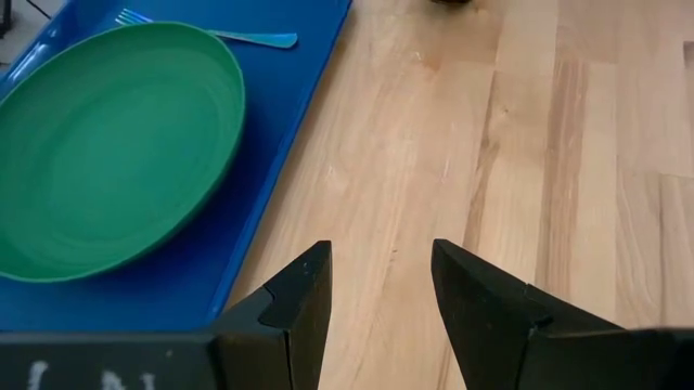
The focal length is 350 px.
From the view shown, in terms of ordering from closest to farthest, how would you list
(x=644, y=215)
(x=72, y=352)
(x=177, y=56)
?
1. (x=72, y=352)
2. (x=644, y=215)
3. (x=177, y=56)

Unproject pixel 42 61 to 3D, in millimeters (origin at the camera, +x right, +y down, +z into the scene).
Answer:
(-348, -156, 394)

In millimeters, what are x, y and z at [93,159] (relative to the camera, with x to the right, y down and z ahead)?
(-239, -37, 325)

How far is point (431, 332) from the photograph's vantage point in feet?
0.734

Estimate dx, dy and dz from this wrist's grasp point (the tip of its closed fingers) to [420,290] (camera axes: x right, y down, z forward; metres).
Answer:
(0.037, 0.043, 0.126)

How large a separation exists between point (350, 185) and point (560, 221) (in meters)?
0.152

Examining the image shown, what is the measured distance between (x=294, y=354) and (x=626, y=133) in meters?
0.304

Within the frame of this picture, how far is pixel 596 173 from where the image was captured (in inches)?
9.88

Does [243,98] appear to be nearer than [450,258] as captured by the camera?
No

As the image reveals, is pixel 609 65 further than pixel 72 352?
Yes

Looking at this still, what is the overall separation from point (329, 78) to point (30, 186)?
28.8 cm

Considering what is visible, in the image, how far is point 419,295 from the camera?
0.770 feet

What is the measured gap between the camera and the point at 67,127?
0.338 m

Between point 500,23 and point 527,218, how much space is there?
200mm

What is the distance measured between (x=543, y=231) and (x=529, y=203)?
0.87 inches

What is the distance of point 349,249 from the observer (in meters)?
0.257

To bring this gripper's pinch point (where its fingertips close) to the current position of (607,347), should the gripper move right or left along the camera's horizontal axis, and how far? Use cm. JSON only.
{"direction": "right", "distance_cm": 2.1}

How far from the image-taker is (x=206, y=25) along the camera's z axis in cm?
39.8

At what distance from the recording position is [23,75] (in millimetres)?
381

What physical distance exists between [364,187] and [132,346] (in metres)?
0.245

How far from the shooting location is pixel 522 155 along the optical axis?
26.6 centimetres

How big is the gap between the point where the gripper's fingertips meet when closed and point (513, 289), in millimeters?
45

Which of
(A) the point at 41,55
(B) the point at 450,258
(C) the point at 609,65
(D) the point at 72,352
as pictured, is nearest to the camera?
(D) the point at 72,352

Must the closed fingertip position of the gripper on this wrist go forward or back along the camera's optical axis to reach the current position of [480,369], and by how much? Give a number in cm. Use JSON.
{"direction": "back", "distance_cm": 3.4}

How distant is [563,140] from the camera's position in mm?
266

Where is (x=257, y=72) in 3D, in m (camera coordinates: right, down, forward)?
(-0.093, -0.128, 0.352)

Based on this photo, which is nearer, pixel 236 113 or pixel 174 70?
pixel 236 113
